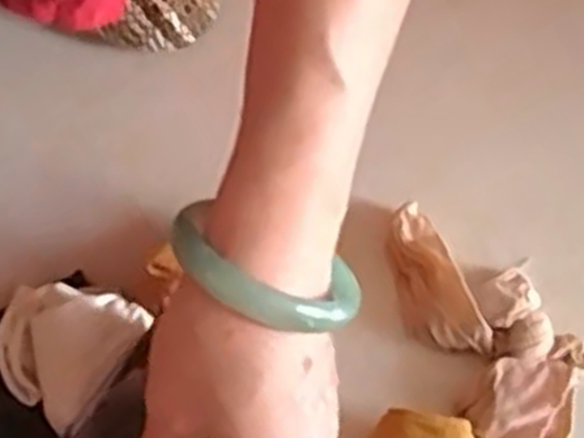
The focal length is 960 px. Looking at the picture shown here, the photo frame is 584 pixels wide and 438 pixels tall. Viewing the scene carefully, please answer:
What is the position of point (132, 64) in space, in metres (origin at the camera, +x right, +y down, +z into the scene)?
(-0.079, -0.076, 0.498)

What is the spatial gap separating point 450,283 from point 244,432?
0.499ft

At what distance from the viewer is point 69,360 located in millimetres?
413

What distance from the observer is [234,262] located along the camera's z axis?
0.975ft

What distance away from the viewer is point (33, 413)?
41.9 centimetres

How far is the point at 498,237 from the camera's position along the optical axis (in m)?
0.467

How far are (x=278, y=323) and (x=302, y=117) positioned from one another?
6.4 cm

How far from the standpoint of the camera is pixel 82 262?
471mm

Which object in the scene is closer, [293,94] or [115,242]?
[293,94]

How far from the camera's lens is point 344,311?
1.039ft

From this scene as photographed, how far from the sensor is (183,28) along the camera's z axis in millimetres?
480

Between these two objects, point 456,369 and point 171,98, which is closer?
point 456,369

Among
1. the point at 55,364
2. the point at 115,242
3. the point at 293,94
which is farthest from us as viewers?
the point at 115,242

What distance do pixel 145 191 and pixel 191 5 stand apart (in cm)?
9.3

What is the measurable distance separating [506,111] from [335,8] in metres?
0.229

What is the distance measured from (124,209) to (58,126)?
0.058 meters

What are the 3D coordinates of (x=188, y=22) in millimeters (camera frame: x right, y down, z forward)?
(-49, -94, 482)

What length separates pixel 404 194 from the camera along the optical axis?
47.2cm

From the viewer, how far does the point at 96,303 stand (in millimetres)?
415

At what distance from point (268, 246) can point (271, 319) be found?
2.4 centimetres

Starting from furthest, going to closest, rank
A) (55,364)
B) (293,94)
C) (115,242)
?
(115,242) → (55,364) → (293,94)

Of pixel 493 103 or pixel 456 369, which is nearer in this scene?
pixel 456 369

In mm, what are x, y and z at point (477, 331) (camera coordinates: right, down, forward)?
(83, 50, 424)
